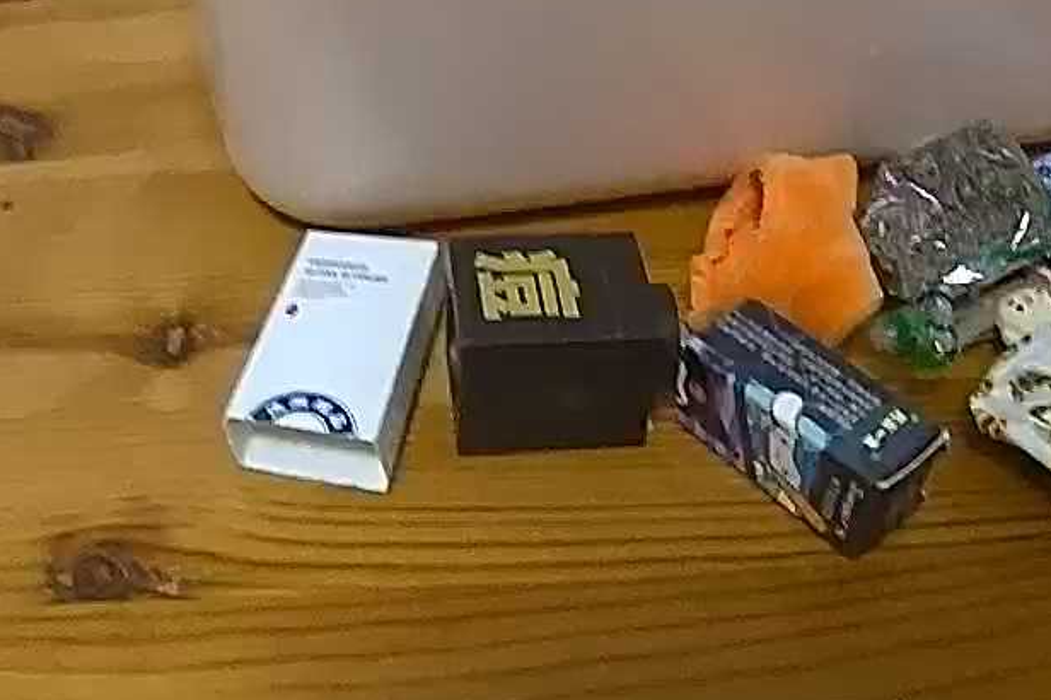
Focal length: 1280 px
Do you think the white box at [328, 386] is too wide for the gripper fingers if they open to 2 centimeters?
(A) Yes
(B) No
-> A
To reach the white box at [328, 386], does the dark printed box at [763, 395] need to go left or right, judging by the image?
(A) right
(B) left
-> B
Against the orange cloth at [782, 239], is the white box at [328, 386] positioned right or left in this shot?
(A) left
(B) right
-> A
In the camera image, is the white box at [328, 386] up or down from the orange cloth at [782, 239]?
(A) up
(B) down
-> B
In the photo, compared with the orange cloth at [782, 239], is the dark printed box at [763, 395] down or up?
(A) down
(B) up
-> A
